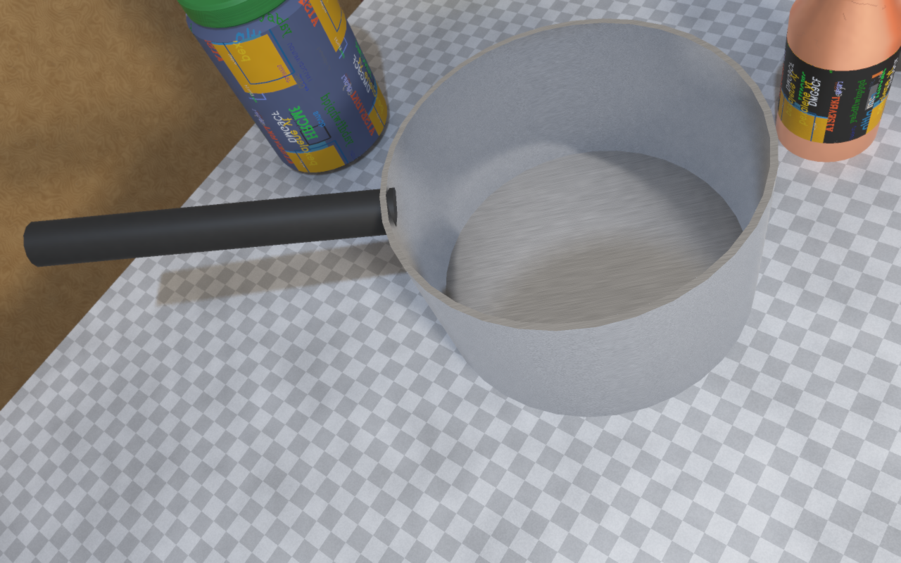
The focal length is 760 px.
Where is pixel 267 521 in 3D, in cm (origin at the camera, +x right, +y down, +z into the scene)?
(-9.2, 12.1, 38.0)

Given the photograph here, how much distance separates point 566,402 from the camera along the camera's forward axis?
351 millimetres

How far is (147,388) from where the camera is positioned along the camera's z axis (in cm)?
44.4

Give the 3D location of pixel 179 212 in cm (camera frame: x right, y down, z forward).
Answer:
(-12.5, -3.2, 35.0)

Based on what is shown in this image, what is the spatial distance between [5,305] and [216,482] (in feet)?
1.48

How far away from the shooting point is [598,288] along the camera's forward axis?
394mm

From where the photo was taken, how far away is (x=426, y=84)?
1.690ft

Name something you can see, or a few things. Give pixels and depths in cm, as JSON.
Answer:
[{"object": "pot", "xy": [541, 213], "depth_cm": 42.8}]

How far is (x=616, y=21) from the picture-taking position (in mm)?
361

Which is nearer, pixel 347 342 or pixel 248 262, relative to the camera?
pixel 347 342

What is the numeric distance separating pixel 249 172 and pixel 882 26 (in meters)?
0.38

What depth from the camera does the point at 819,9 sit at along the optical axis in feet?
1.11

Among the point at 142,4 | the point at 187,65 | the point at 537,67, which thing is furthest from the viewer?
the point at 187,65

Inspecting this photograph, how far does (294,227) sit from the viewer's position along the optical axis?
345mm

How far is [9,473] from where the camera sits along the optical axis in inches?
17.30

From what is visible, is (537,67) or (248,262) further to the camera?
(248,262)

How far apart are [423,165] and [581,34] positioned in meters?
0.10

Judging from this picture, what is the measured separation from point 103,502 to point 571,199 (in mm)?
306
